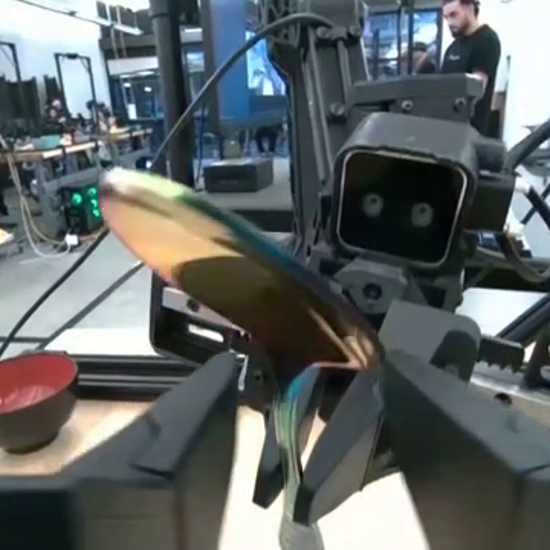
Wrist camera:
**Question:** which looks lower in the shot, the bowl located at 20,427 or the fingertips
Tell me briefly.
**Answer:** The bowl located at 20,427 is lower in the shot.

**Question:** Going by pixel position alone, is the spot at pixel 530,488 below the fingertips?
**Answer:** Yes.

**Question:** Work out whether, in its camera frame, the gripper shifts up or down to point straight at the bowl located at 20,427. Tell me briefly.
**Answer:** Down in the wrist-cam view.

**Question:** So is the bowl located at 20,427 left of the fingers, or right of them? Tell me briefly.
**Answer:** Hmm, left.

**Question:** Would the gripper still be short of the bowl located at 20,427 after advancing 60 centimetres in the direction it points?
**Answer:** no

